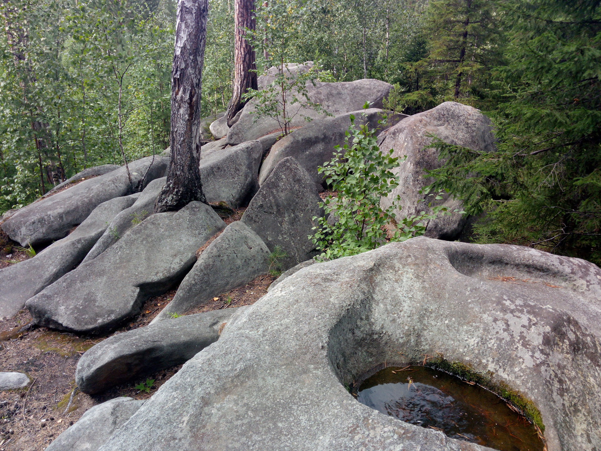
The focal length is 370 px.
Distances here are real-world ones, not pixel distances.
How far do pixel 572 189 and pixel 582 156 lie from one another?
0.41 meters

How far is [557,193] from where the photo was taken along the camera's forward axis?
179 inches

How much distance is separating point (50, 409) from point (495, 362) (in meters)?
4.56

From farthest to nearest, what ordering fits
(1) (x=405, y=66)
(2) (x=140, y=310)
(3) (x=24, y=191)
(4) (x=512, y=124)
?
(1) (x=405, y=66), (3) (x=24, y=191), (2) (x=140, y=310), (4) (x=512, y=124)

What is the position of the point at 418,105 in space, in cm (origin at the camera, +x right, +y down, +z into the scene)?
(425, -432, 1338)

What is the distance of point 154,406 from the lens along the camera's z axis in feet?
6.69

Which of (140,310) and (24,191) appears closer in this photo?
(140,310)

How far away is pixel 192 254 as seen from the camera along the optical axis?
604 centimetres

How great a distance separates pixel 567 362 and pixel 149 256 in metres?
5.48

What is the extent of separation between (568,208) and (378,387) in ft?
11.7

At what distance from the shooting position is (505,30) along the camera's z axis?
11.0 meters

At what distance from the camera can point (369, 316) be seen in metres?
2.75

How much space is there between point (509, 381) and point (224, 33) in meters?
19.0

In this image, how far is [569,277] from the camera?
3.33 meters

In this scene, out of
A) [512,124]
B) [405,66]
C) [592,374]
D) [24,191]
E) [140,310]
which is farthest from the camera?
[405,66]

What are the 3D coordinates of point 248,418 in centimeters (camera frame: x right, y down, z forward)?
(-27, 100, 193)

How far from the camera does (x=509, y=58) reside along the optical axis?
4816mm

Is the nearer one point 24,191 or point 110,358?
point 110,358

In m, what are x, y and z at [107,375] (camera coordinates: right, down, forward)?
(-2.01, 1.56, 3.87)

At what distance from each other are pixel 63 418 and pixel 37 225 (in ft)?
18.0

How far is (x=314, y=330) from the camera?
242 centimetres

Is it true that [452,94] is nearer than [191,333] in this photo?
No

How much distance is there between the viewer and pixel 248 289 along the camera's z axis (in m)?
5.60
